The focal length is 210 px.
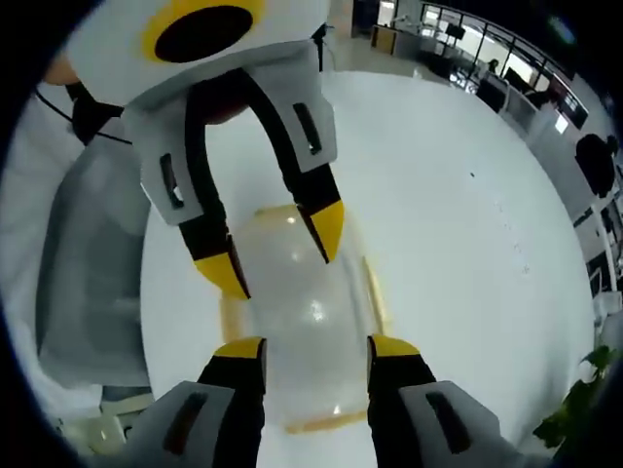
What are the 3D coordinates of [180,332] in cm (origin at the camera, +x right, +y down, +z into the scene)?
(-16.0, 11.2, 19.1)

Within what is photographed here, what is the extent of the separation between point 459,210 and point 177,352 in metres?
0.443

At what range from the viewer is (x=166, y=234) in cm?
24.8

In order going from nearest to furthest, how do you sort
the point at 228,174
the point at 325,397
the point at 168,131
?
the point at 168,131
the point at 325,397
the point at 228,174

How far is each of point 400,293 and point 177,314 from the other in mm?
267

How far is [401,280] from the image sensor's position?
0.221m

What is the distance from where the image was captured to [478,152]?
34.3 cm

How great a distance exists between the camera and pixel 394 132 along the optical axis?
0.344 metres

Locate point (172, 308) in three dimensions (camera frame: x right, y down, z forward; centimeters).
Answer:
(-17.6, 8.6, 20.3)

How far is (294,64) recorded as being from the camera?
0.213 ft

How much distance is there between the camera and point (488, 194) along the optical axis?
0.285m

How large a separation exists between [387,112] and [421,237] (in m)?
0.315

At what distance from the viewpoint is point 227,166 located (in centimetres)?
30.1

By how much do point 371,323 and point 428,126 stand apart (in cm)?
43.5

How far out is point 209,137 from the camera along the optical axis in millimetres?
341

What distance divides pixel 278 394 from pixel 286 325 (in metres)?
0.079

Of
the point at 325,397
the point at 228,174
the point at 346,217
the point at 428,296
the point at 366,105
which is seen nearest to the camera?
the point at 325,397

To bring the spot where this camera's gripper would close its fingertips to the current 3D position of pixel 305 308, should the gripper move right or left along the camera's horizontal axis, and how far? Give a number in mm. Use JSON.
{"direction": "left", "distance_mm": 21}

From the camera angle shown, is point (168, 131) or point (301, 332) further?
point (301, 332)

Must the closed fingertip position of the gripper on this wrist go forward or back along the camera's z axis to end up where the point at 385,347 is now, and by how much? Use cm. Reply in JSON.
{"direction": "back", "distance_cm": 4.3}

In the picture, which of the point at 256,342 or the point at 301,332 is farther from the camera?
the point at 301,332

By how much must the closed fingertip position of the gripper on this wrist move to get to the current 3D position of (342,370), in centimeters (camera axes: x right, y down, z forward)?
(1.7, 7.9, 5.2)

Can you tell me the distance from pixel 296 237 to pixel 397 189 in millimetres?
163

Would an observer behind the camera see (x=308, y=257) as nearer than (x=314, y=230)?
No

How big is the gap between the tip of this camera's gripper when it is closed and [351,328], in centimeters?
8.6

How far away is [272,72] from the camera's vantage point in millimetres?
65

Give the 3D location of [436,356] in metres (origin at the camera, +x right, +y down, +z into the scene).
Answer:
(0.141, 0.135, 0.179)
